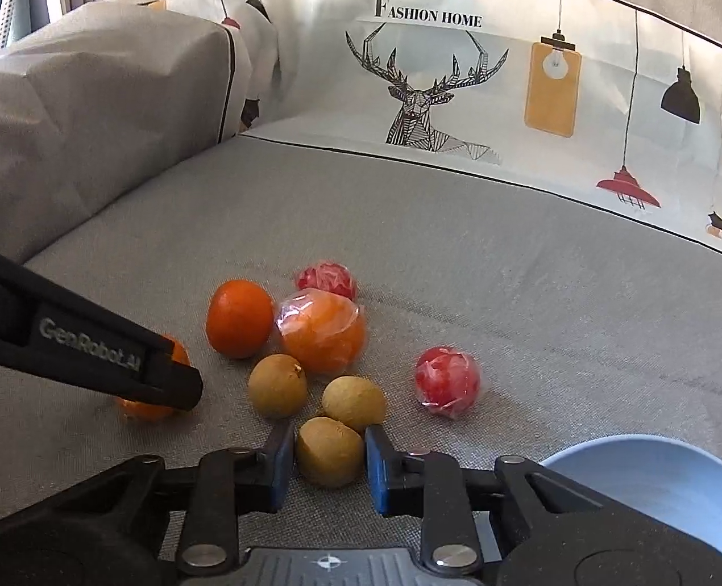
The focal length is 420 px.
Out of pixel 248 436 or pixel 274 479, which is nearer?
pixel 274 479

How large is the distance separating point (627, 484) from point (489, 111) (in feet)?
1.377

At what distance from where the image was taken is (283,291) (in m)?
0.248

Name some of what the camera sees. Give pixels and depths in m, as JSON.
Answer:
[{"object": "brown longan", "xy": [328, 451], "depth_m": 0.149}, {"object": "grey cushion", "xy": [67, 116], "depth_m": 0.224}, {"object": "blue bowl", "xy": [675, 491], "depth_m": 0.137}]

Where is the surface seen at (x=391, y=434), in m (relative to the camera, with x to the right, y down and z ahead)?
(0.014, 0.061, 0.180)

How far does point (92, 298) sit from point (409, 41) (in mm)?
436

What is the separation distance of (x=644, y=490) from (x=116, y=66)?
0.416 metres

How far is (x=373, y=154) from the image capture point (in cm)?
41.2

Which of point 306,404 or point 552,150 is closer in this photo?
point 306,404

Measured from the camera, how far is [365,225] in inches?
12.14

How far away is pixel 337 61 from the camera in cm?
47.0

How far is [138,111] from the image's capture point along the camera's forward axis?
28.2cm

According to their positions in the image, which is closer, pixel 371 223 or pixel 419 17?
pixel 371 223

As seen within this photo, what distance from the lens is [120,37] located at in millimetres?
278

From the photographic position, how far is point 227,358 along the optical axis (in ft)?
0.655

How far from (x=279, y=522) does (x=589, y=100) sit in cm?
50.5

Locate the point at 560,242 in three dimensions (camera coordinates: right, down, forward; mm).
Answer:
(156, -42, 307)

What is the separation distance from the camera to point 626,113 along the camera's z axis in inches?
15.52
